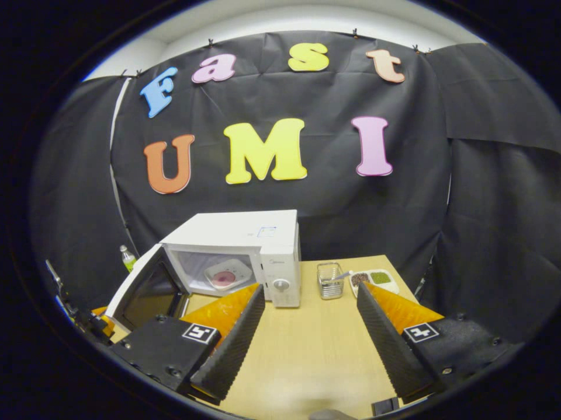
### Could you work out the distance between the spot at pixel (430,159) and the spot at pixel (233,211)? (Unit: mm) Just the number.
998

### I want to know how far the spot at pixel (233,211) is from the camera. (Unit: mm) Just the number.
846

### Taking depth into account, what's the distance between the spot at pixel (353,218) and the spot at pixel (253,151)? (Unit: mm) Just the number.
563

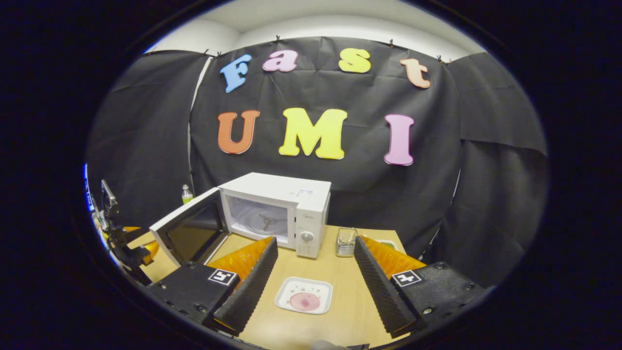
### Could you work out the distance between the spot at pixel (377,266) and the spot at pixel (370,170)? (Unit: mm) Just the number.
759

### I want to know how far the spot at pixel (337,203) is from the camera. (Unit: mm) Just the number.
864

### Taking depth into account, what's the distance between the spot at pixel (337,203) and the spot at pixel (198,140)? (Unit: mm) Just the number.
1017

